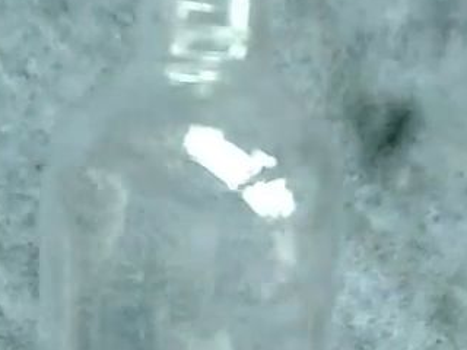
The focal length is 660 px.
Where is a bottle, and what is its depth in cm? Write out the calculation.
Pixel: (140, 229)
Endpoints: (41, 258), (333, 261)
Size in the image = √((333 − 41)² + (261 − 258)²) = 292 px
Physical size ≈ 6.4 cm
Depth = focal length × physical size / size in the image = 660 × 6.4 / 292 = 14.5 cm
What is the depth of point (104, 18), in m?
0.13
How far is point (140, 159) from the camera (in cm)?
13.9
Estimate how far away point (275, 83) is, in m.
0.14
